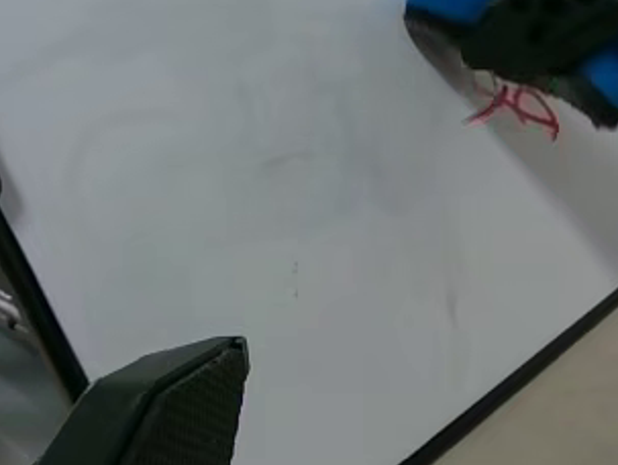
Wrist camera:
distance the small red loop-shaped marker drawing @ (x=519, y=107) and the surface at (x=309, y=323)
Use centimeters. around 11.2 cm
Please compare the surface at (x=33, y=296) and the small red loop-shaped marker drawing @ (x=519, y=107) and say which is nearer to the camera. the surface at (x=33, y=296)
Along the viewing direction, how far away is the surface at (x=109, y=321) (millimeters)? around 159 mm
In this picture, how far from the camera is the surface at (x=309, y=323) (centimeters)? around 18.3 cm
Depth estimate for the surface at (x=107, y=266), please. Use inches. around 6.4 in
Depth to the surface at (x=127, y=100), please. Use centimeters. around 17.3 cm
